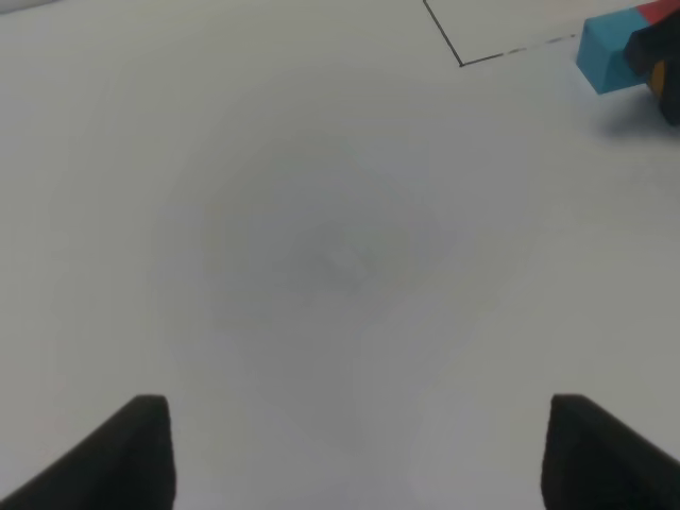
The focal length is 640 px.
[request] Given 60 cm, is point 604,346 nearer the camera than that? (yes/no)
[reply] Yes
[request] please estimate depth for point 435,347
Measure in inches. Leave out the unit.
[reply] 13.4
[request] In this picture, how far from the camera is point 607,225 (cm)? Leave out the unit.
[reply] 38.0
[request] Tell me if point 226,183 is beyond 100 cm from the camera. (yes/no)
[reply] No
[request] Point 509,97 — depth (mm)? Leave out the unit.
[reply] 452
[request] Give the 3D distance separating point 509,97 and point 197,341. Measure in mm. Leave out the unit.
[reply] 270
